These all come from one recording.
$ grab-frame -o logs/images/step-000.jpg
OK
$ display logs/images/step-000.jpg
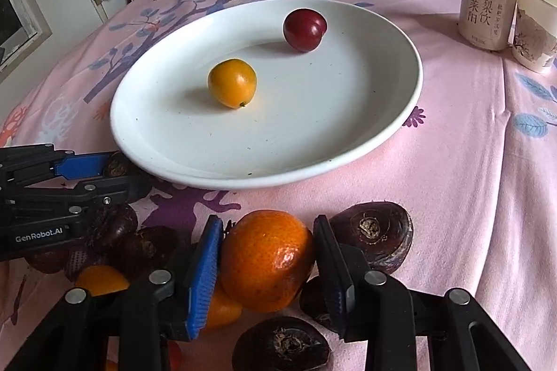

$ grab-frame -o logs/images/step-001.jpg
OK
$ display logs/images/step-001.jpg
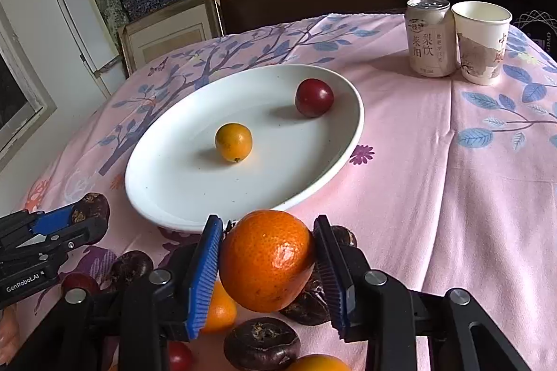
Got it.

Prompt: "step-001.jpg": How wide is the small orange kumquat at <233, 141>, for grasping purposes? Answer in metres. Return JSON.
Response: {"value_m": 0.04}

